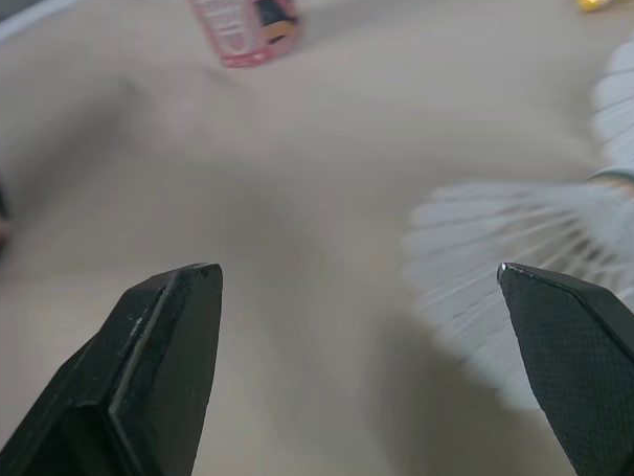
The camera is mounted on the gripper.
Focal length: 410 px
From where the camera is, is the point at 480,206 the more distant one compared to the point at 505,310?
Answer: Yes.
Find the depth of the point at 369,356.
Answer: 11.8 cm, roughly.
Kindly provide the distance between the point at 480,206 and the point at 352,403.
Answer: Roughly 8.1 cm.
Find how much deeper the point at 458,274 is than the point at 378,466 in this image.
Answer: The gap is 3.1 cm.
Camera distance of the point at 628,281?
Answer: It's about 11.8 cm away.
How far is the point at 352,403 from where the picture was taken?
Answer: I'd say 11.0 cm.
